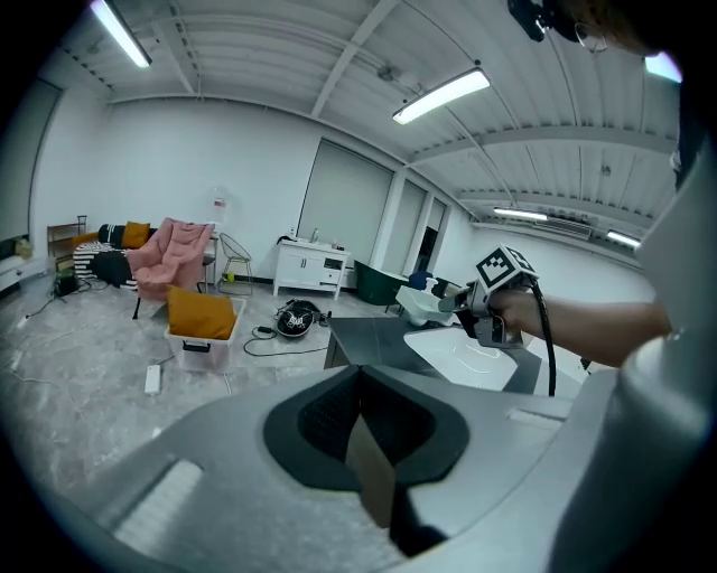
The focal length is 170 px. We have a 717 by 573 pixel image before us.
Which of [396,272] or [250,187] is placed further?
[396,272]

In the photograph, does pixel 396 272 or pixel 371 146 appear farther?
pixel 396 272

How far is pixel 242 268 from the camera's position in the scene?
2.309m

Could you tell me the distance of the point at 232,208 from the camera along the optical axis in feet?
6.452

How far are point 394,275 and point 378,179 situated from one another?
1.982 m

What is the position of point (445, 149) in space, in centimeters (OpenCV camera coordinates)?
(138.6, -215.3, 207.1)

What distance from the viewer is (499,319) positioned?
0.224 meters

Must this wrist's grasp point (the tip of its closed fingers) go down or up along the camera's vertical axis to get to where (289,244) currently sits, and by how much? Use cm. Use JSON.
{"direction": "up", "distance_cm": 58.0}

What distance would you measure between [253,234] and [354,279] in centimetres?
188.9

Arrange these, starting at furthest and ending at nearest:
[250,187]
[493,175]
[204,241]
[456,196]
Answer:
[456,196]
[493,175]
[250,187]
[204,241]

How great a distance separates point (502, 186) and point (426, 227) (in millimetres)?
1996

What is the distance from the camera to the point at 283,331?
145.6 cm

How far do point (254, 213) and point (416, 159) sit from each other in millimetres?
2942

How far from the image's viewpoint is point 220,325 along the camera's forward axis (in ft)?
3.153

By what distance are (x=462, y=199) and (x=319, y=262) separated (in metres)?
3.738

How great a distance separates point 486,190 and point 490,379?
14.136 ft

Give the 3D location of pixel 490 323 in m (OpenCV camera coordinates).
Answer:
(0.214, 0.064, 0.229)

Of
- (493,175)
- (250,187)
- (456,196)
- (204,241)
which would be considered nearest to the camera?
(204,241)

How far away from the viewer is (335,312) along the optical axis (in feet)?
7.425

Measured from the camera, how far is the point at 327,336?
5.514ft

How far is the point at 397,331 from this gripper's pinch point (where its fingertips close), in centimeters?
40.3

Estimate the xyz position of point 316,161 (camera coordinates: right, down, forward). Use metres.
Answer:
(-0.682, -2.038, 2.385)

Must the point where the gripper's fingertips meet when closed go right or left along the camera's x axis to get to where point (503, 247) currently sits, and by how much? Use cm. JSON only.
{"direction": "right", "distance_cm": 22.3}

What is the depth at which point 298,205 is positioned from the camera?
242.8cm

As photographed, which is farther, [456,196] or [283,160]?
[456,196]

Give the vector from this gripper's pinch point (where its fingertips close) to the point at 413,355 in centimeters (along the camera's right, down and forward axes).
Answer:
(13.0, 12.1, 27.6)

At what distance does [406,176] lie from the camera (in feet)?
10.193
